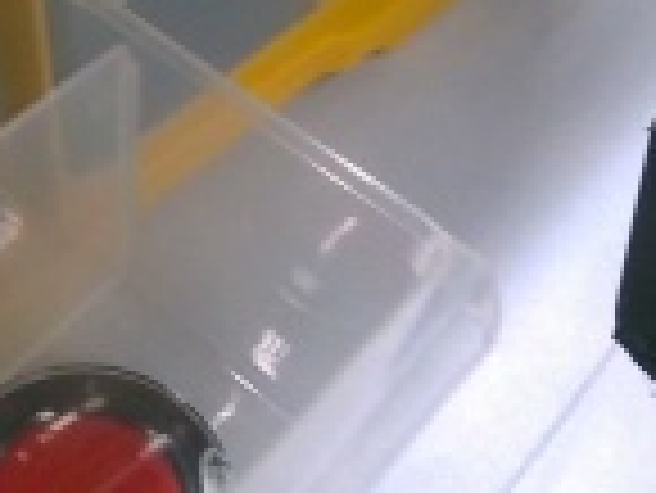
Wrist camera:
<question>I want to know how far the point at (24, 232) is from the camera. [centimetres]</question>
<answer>18.6 centimeters.</answer>
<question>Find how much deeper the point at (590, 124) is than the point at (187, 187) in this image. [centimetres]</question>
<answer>12.6 centimeters.</answer>
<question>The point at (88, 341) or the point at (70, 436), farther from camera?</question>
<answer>The point at (88, 341).</answer>
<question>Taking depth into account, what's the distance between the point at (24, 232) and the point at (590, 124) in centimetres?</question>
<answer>20.2 centimeters.</answer>
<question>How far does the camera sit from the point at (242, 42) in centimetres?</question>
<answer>27.5 centimeters.</answer>
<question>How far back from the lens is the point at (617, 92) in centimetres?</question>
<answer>33.7 centimeters.</answer>
